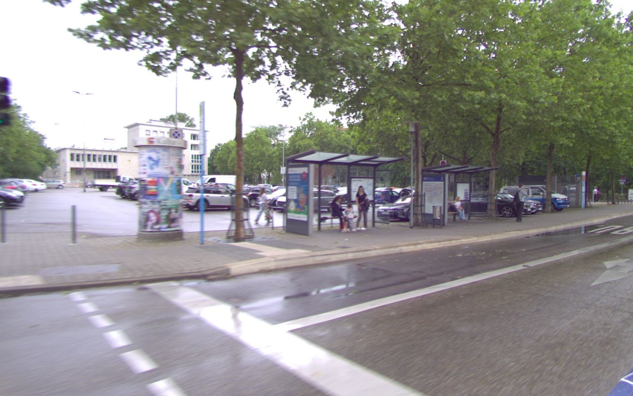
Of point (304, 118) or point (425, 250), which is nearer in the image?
point (425, 250)

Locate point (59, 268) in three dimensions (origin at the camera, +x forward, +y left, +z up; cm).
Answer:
(697, 460, -120)

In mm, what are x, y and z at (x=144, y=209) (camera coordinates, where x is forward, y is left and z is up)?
(10948, 4855, -313)

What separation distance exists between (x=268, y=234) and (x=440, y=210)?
7.67 metres

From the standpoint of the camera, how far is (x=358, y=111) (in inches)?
634

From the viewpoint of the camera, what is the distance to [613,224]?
17.5 metres

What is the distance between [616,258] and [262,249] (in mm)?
8357

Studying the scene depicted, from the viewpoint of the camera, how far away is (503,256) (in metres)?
9.18

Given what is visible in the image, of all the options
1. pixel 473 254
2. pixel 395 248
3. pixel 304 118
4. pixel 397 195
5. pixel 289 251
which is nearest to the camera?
pixel 289 251

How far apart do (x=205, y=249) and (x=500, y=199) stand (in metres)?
17.7

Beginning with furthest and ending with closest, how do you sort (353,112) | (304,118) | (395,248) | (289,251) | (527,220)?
(304,118), (527,220), (353,112), (395,248), (289,251)

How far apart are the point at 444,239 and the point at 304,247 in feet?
15.4

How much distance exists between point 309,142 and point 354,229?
5641 cm

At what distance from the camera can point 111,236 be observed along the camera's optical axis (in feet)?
39.9

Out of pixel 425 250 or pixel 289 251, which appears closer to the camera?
pixel 289 251

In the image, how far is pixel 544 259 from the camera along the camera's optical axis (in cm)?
858

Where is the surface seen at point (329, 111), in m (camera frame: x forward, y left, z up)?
(19.19, -0.69, 4.20)

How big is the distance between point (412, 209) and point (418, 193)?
4.43 feet

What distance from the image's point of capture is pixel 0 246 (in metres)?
9.15

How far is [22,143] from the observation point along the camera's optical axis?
50320 millimetres

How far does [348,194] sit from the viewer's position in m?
15.5

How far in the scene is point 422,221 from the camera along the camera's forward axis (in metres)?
16.9

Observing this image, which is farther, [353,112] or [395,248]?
[353,112]
